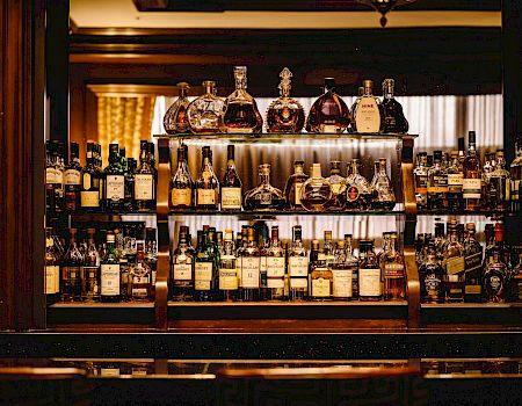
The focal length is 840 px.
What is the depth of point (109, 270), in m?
3.359
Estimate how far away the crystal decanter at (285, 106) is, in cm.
338.5
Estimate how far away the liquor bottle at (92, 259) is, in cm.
343.4
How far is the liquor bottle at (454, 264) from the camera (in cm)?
339.3
